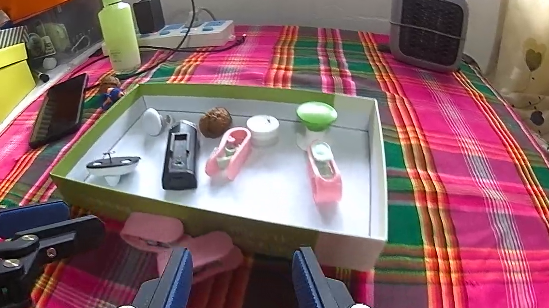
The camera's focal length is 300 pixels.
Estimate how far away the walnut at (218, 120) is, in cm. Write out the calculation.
Actual size ≈ 3.0 cm
Endpoints: (201, 133), (229, 113)
Size in the image = √((229 - 201)² + (133 - 113)²) = 34 px
Distance = focal length × actual size / size in the image = 300 × 3.0 / 34 = 26.5 cm
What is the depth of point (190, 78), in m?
0.367
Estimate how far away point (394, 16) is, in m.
0.337
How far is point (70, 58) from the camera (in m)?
0.545
